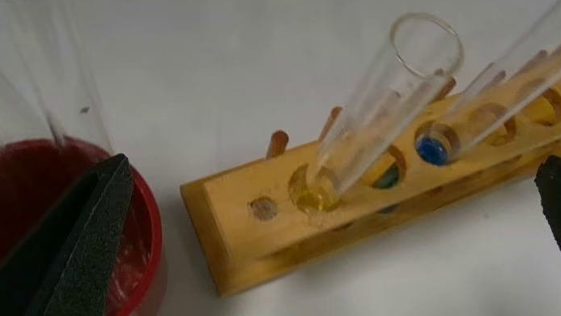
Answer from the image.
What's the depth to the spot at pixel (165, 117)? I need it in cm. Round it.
The depth is 31 centimeters.
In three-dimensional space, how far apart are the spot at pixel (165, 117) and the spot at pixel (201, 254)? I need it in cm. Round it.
About 9 centimeters, straight-line.
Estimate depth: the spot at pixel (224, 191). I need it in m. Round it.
The camera is 0.20 meters from the spot at pixel (224, 191).
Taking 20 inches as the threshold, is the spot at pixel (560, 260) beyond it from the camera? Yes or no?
No.
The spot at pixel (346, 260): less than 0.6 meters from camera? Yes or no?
Yes.
